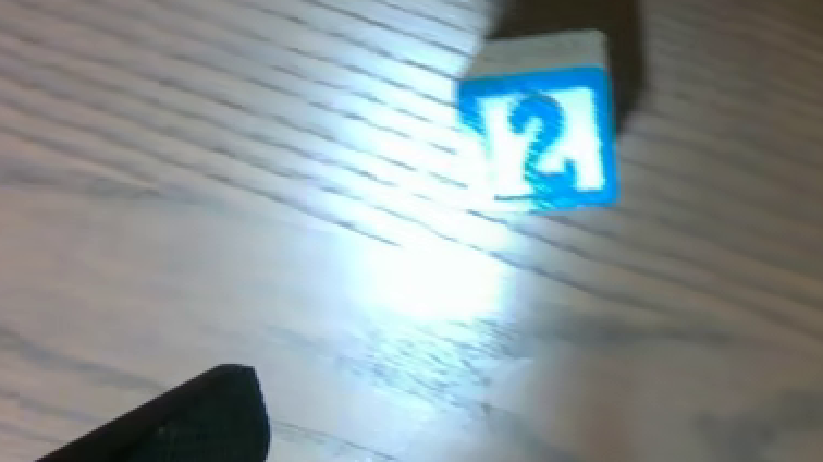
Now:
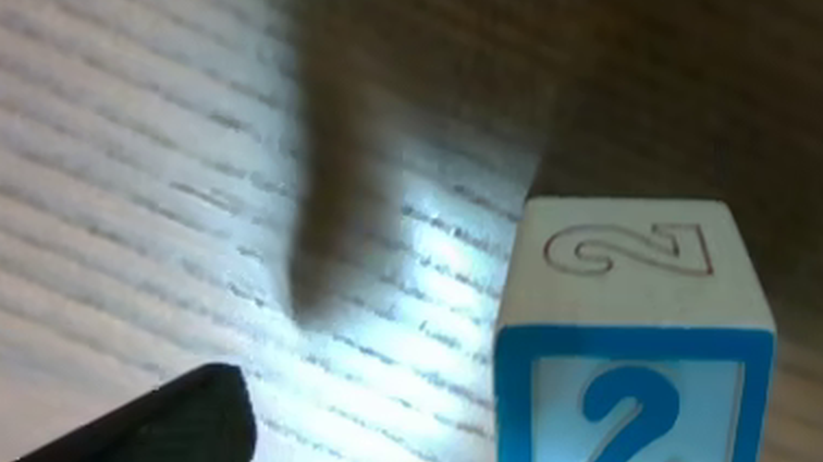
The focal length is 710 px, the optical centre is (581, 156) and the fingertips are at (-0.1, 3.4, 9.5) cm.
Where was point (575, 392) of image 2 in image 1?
[504, 118]
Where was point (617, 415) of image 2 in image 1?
[530, 129]
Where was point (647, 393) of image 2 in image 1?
[543, 113]
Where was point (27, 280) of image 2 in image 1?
[185, 140]
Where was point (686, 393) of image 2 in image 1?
[566, 110]
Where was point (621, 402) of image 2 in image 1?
[530, 120]
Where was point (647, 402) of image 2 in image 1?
[545, 119]
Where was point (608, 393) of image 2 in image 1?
[522, 116]
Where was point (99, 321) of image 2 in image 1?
[229, 163]
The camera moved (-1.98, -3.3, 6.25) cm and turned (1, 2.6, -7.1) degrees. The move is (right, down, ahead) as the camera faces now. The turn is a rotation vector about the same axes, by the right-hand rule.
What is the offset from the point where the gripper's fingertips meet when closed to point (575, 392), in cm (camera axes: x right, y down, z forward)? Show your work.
Match in image 1: (504, 118)
Lens distortion: small
Without the rotation = (504, 118) rotated by (-1, -2.6, 7.1) degrees = (476, 119)
Disparity in y = 119 - 392 = -273 px
Pixels from centre = 119 - 156 = -37 px
Depth = (focal length × move down - pixels from centre × move ahead) / disparity = (710 × (-3.3) - (-37) × 6.25) / (-273) = (-2343 - (-231.25)) / (-273) = -2111.75 / (-273) = 7.7 cm
Right of the camera = (x - centre x) × depth / focal length = (575 - 581) × 7.7 / 710 = -0.1 cm
Down from the camera = (y - centre y) × depth / focal length = (392 - 156) × 7.7 / 710 = 2.6 cm
Offset = (right, down, depth) - fingertips = (-0.1, 2.6, 7.7) - (-0.1, 3.4, 9.5) = (0.0, -0.8, -1.8) cm
Between the fingers? maybe
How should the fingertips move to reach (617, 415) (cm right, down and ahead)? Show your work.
Match in image 1: (530, 129)
Lens distortion: small
Without the rotation = (530, 129) rotated by (-1, -2.6, 7.1) degrees = (501, 133)
Disparity in y = 133 - 415 = -282 px
Pixels from centre = 133 - 156 = -23 px
Depth = (focal length × move down - pixels from centre × move ahead) / disparity = (710 × (-3.3) - (-23) × 6.25) / (-282) = (-2343 - (-143.75)) / (-282) = -2199.25 / (-282) = 7.8 cm
Right of the camera = (x - centre x) × depth / focal length = (617 - 581) × 7.8 / 710 = 0.4 cm
Down from the camera = (y - centre y) × depth / focal length = (415 - 156) × 7.8 / 710 = 2.8 cm
Offset = (right, down, depth) - fingertips = (0.4, 2.8, 7.8) - (-0.1, 3.4, 9.5) = (0.5, -0.6, -1.7) cm
Between the fingers? maybe
